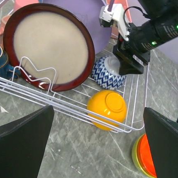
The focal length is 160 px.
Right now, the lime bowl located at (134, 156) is 11.7 inches from the gripper tips.
